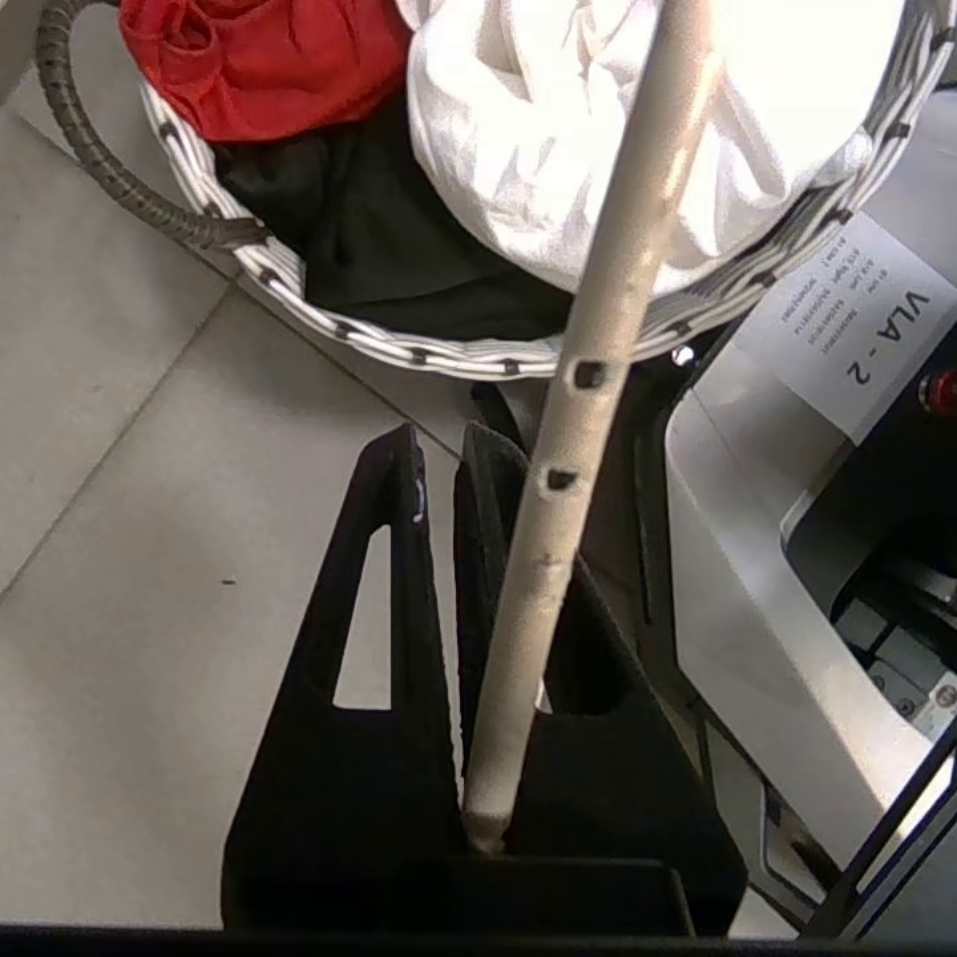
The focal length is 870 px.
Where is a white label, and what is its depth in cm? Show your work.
Location: (847, 323)
Edges: (793, 392), (909, 250)
Span in the image = sqrt((909 - 793)^2 + (392 - 250)^2) = 183 px
True span ≈ 10.0 cm
Depth = focal length * true span / span in the image = 870 * 10.0 / 183 = 47.5 cm
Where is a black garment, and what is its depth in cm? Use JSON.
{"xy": [334, 184], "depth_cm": 40.8}
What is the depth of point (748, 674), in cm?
50.3
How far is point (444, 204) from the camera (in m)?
0.387
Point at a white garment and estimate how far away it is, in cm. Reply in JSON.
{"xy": [523, 64], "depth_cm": 33.5}
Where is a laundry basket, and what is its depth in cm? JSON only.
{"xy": [209, 223], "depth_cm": 38.0}
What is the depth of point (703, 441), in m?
0.484
